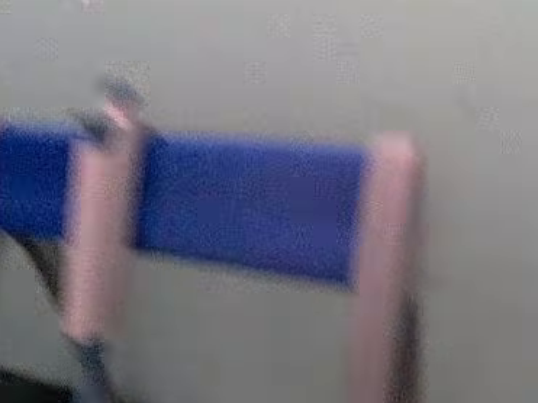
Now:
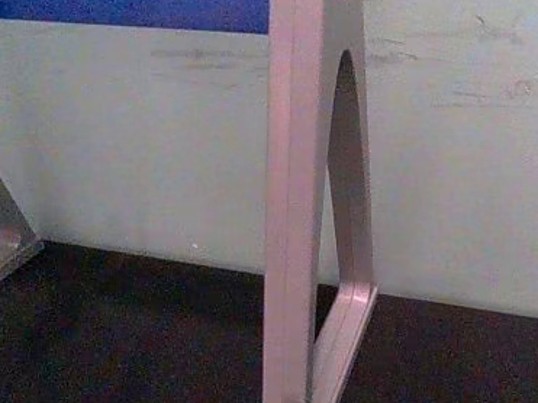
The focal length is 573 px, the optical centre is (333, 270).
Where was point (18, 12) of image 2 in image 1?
[159, 251]
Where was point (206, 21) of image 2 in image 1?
[303, 274]
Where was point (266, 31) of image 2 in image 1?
[349, 286]
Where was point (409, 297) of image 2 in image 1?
out of view
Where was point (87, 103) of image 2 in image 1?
[183, 295]
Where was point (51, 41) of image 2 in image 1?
hidden
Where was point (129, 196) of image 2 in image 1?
[206, 374]
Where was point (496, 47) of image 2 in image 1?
[535, 282]
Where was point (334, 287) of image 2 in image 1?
out of view
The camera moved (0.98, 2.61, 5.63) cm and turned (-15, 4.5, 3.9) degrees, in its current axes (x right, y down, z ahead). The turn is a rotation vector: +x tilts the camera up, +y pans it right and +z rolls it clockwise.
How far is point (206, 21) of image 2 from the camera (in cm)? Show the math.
Match in image 1: (303, 274)
Lens distortion: small
Without the rotation = (303, 274) rotated by (15, -4.5, -3.9) degrees = (251, 124)
Parallax in y = 124 − 21 = 103 px
Pixels from centre = 124 − 270 = -146 px
Depth = (focal length × move down − pixels from centre × move ahead) / parallax = (573 × 2.61 − (-146) × 5.63) / 103 = (1495.53 − (-821.98)) / 103 = 2317.51 / 103 = 22.5 cm
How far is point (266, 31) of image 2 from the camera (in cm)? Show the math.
Match in image 1: (349, 286)
Lens distortion: small
Without the rotation = (349, 286) rotated by (15, -4.5, -3.9) degrees = (299, 134)
Parallax in y = 134 − 31 = 103 px
Pixels from centre = 134 − 270 = -136 px
Depth = (focal length × move down − pixels from centre × move ahead) / parallax = (573 × 2.61 − (-136) × 5.63) / 103 = (1495.53 − (-765.68)) / 103 = 2261.21 / 103 = 22.0 cm
